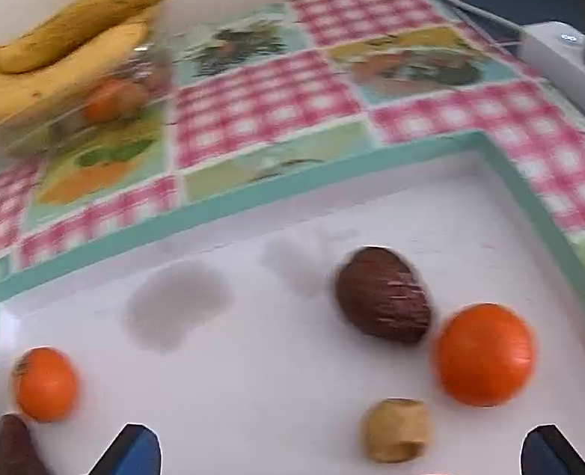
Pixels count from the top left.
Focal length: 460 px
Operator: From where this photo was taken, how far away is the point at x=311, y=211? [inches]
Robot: 9.4 in
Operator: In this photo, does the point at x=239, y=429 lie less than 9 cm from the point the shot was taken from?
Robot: no
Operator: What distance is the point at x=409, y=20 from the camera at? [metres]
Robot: 0.377 m
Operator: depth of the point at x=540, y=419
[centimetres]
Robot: 15.2 cm
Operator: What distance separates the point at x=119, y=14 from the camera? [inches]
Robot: 12.9 in
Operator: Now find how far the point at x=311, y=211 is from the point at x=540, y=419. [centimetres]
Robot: 14.9 cm
